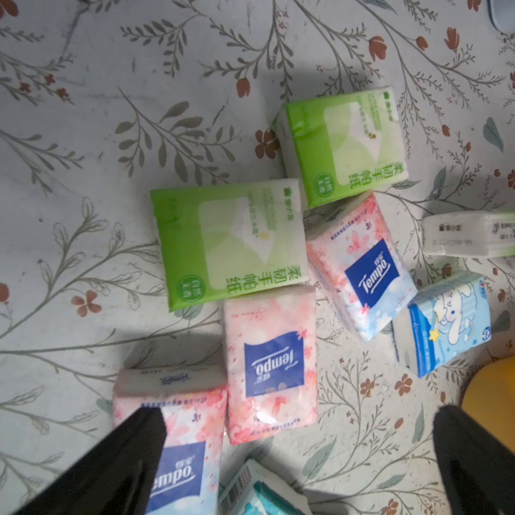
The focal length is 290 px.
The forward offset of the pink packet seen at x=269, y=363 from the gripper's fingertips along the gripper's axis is 4.9 cm.
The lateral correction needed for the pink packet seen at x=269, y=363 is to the left.
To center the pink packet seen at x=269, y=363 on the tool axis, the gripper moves 1.3 cm left and 2.6 cm down.
